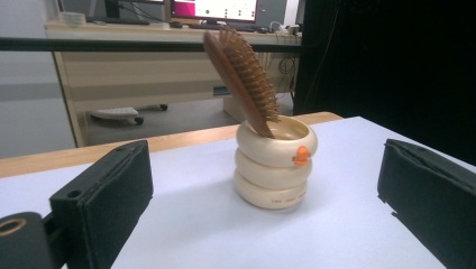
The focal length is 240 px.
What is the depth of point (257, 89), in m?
0.245
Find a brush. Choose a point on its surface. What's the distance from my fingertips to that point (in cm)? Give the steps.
Where the fingertips would meet: pixel (259, 150), depth ≈ 11.4 cm
Brush: pixel (228, 49), depth ≈ 22.9 cm
Ahead = object depth − fingertip depth = 22.9 − 11.4 = 11.5 cm
Right of the fingertips ≈ -1.9 cm
Down from the fingertips ≈ -8.7 cm
Total distance = √(ahead² + right² + down²) = √(11.5² + (-1.9)² + (-8.7)²) = 14.5 cm
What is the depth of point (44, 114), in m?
1.183
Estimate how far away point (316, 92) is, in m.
1.471
